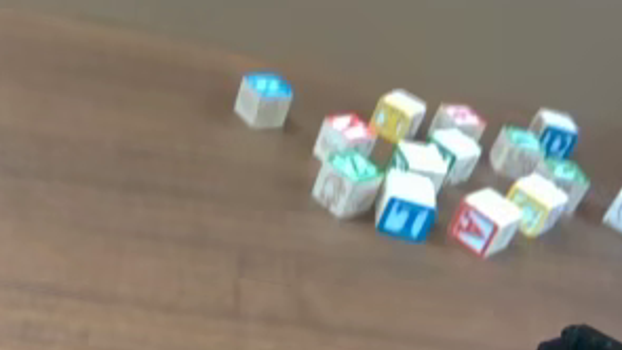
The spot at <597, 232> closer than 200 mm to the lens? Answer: no
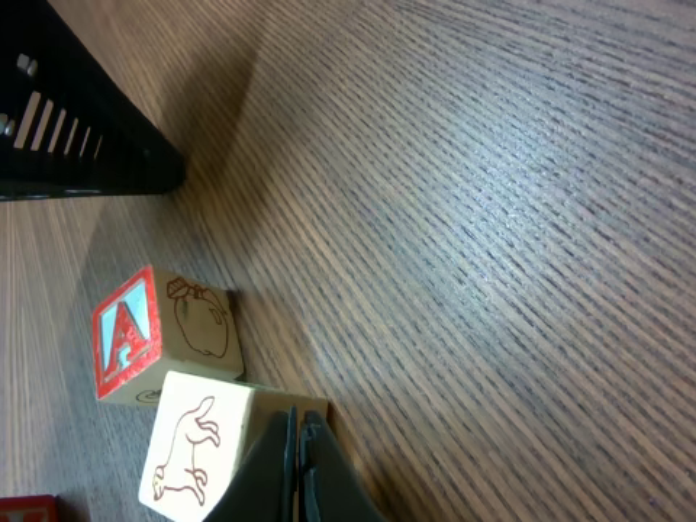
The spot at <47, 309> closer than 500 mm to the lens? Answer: yes
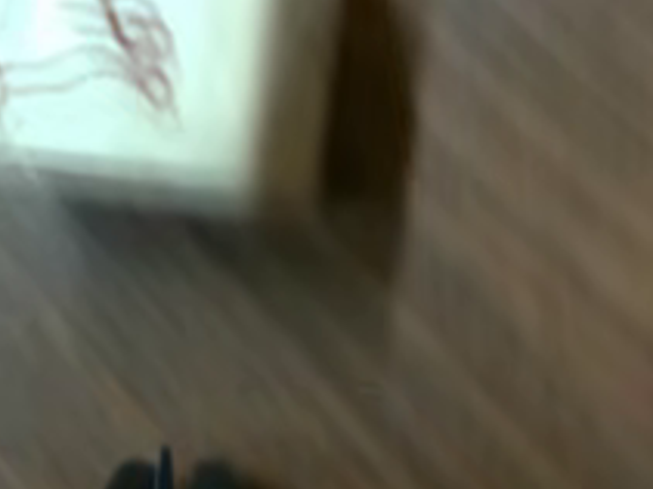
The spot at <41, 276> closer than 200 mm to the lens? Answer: yes
